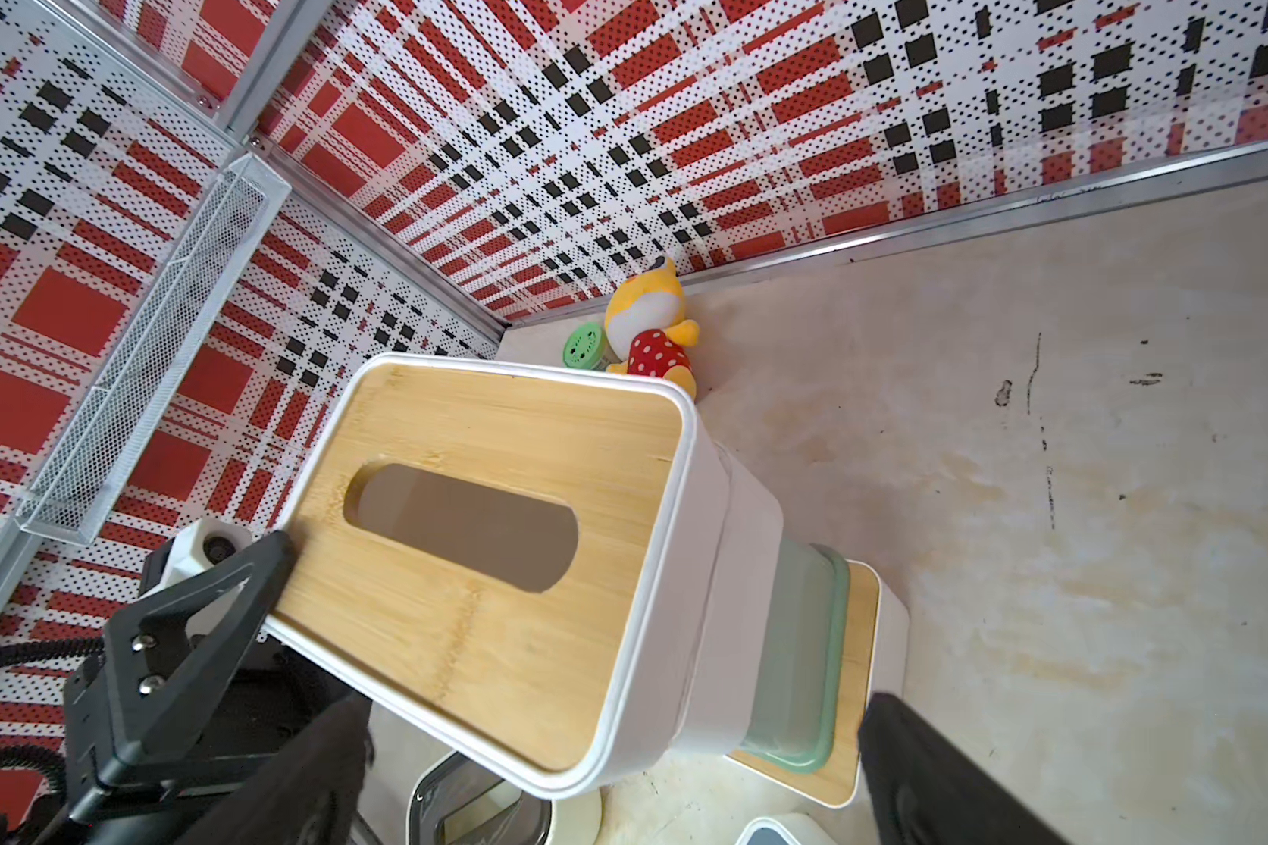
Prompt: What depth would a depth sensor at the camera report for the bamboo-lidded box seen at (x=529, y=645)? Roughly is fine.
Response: 7 inches

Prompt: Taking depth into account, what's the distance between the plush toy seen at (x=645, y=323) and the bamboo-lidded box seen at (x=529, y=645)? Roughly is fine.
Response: 18 inches

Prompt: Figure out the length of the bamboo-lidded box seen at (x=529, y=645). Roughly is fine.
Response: 8 inches

